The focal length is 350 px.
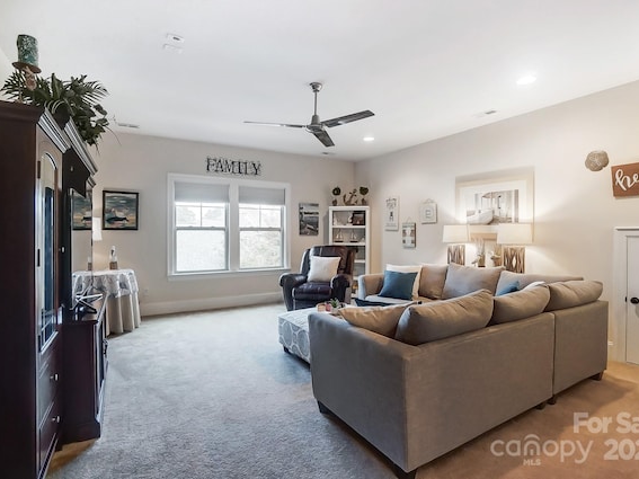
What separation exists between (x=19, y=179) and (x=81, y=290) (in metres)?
1.81

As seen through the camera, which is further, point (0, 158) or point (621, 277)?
point (621, 277)

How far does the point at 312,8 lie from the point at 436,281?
3.46 meters

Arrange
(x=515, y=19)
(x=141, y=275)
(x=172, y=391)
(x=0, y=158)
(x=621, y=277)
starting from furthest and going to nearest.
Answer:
(x=141, y=275) → (x=621, y=277) → (x=172, y=391) → (x=515, y=19) → (x=0, y=158)

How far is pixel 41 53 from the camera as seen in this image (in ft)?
9.46

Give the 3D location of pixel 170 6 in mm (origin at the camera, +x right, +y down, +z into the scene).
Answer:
(-942, -1482, 2279)

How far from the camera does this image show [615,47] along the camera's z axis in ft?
8.87

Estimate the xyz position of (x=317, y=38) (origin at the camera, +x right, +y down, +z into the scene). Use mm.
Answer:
(-14, -1488, 2632)

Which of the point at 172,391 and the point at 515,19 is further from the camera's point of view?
the point at 172,391

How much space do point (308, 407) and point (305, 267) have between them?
3.31m

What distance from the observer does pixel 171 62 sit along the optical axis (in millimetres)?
3044

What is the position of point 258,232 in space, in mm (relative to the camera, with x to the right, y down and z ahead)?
(-1084, -121, 6392)

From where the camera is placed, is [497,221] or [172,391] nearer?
[172,391]

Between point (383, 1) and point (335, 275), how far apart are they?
374cm

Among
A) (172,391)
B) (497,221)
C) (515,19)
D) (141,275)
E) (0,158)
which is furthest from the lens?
(141,275)

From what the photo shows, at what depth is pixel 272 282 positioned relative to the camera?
254 inches

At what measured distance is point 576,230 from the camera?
380 cm

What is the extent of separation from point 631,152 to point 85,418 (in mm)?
5034

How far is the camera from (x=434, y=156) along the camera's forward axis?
5.52 m

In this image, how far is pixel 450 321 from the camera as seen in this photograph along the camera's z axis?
6.25 ft

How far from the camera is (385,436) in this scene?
6.06 feet

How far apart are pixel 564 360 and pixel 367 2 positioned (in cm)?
283

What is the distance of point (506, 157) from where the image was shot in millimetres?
4493
